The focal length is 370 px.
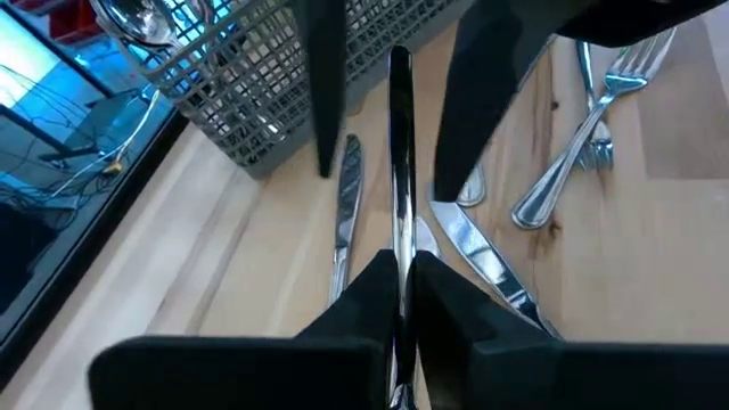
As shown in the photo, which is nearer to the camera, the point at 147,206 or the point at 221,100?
the point at 221,100

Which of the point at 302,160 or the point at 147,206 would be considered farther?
the point at 147,206

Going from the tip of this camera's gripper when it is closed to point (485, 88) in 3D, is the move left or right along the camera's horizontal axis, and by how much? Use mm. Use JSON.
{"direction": "right", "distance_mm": 25}

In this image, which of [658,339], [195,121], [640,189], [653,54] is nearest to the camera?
[658,339]

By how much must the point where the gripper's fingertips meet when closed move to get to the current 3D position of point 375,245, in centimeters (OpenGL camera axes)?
(-0.5, -0.8, -16.3)

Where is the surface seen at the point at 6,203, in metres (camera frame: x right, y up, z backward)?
(-1.835, 0.027, -1.855)

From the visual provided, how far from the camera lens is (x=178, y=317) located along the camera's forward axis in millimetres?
309

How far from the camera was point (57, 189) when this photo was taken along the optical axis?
7.250 feet

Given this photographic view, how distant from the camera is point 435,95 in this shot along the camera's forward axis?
33.7cm

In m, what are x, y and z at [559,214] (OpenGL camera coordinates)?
(0.121, -0.004, -0.232)

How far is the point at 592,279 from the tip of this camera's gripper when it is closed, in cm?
15.0

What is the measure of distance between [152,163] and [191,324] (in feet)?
0.869

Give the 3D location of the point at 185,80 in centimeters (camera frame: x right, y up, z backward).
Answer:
(-14.5, 10.2, -29.1)

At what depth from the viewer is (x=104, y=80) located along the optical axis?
9.215 feet

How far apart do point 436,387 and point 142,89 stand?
10.093 ft

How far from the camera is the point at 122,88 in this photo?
2704mm

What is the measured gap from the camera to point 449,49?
366 millimetres

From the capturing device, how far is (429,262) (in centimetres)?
9.5

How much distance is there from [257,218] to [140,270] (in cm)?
13.8

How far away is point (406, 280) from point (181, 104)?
0.933ft

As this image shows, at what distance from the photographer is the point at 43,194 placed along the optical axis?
216.9cm

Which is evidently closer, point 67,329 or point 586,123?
point 586,123

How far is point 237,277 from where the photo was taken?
0.308 metres

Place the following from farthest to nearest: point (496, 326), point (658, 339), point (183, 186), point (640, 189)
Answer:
point (183, 186) > point (640, 189) > point (658, 339) > point (496, 326)

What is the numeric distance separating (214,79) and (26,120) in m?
2.683

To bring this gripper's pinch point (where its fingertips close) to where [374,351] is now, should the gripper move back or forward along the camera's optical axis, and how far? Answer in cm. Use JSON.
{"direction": "back", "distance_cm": 7.4}

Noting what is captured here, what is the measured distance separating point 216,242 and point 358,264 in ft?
0.506
